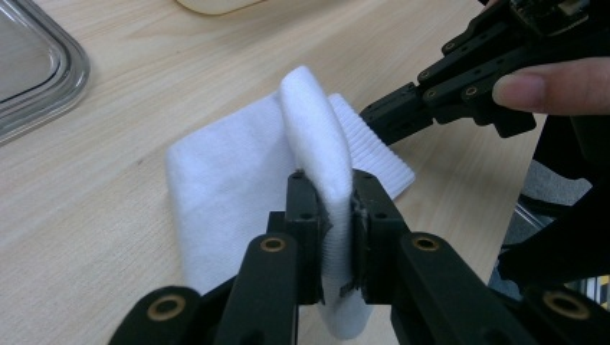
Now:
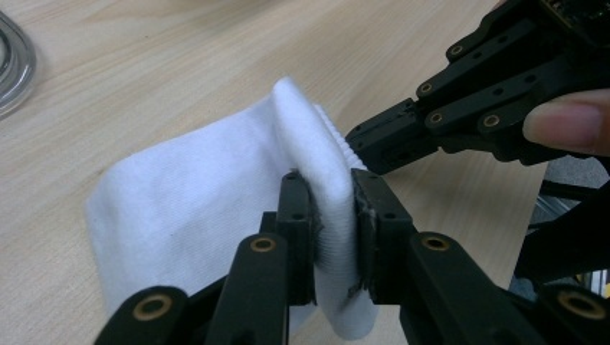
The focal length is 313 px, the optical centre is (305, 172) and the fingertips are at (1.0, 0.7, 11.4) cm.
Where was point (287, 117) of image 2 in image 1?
[293, 115]
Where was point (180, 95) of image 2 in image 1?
[206, 101]
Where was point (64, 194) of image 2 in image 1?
[110, 179]
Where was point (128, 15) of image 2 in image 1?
[163, 33]
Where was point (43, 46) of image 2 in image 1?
[94, 57]
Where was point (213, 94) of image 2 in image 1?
[234, 101]
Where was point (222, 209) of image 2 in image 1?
[246, 191]
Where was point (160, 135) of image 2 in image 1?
[189, 132]
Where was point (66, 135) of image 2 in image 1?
[112, 131]
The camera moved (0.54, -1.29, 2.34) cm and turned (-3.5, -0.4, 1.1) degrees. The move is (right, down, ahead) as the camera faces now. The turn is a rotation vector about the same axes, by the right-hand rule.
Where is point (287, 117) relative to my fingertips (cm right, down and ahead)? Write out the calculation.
Match in image 1: (293, 115)
Lens distortion: small
With the camera's turn undone = (293, 115) rotated by (3.5, 0.4, -1.1) degrees = (294, 95)
Parallax in y = 95 - 117 = -22 px
Pixels from centre = 95 - 172 = -77 px
Depth = (focal length · move down - pixels from centre · move ahead) / parallax = (313 · (-1.29) - (-77) · 2.34) / (-22) = (-403.77 - (-180.18)) / (-22) = -223.59 / (-22) = 10.2 cm
Right of the camera = (x - centre x) · depth / focal length = (287 - 305) · 10.2 / 313 = -0.6 cm
Down from the camera = (y - centre y) · depth / focal length = (117 - 172) · 10.2 / 313 = -1.8 cm
From the fingertips = (right, down, depth) - fingertips = (-0.6, -1.8, 10.2) - (1.0, 0.7, 11.4) = (-1.6, -2.5, -1.2) cm
Between the fingers? no
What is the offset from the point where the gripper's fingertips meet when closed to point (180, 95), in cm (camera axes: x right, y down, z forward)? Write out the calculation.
Match in image 1: (206, 101)
Lens distortion: small
With the camera's turn undone = (206, 101) rotated by (3.5, 0.4, -1.1) degrees = (205, 83)
Parallax in x = 205 - 180 = 25 px
Pixels from centre = 205 - 305 = -100 px
Depth = (focal length · move right - pixels from centre · move ahead) / parallax = (313 · 0.54 - (-100) · 2.34) / 25 = (169.02 - (-234)) / 25 = 403.02 / 25 = 16.1 cm
Right of the camera = (x - centre x) · depth / focal length = (180 - 305) · 16.1 / 313 = -6.4 cm
Down from the camera = (y - centre y) · depth / focal length = (95 - 172) · 16.1 / 313 = -4.0 cm
From the fingertips = (right, down, depth) - fingertips = (-6.4, -4.0, 16.1) - (1.0, 0.7, 11.4) = (-7.4, -4.7, 4.7) cm
Between the fingers? no
